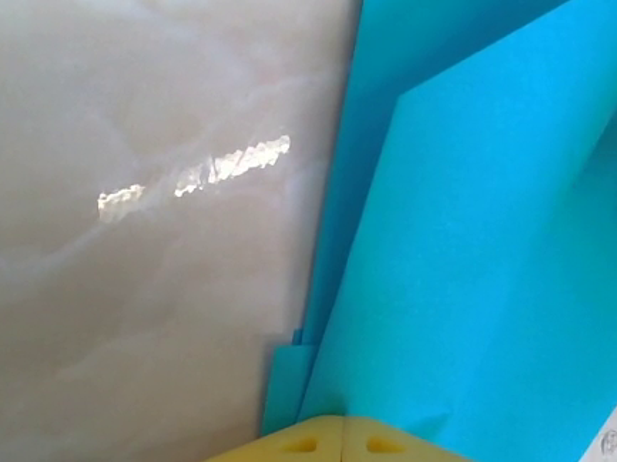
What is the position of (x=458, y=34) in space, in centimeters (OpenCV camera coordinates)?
(2.7, -3.5, 10.0)

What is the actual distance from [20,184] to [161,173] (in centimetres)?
1.7

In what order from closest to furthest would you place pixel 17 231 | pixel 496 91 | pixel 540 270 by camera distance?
pixel 17 231, pixel 496 91, pixel 540 270

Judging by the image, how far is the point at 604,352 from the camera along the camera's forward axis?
12.7 cm

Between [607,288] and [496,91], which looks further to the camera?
[607,288]

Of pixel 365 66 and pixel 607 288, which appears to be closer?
pixel 365 66

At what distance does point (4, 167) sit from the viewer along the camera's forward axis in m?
0.069

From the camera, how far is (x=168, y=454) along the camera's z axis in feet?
0.265

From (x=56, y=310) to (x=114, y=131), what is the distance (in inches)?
0.95

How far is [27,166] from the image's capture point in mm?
71

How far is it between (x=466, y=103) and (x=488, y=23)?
0.079ft

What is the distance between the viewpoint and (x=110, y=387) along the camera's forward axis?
77 mm

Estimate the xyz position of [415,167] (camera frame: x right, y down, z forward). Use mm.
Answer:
(17, -10, 89)

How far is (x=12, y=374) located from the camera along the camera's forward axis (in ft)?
0.232

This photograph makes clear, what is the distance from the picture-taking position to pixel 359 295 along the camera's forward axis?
0.088 meters

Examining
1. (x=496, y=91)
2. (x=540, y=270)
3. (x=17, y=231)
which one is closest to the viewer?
(x=17, y=231)

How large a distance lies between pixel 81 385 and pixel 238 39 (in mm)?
53

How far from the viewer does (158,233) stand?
0.079 metres

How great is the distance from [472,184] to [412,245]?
0.57 inches

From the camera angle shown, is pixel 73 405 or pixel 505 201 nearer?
pixel 73 405

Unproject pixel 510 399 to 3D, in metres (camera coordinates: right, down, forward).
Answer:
(0.041, 0.034, 0.112)

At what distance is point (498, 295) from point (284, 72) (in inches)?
2.19

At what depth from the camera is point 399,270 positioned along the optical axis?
0.296 ft
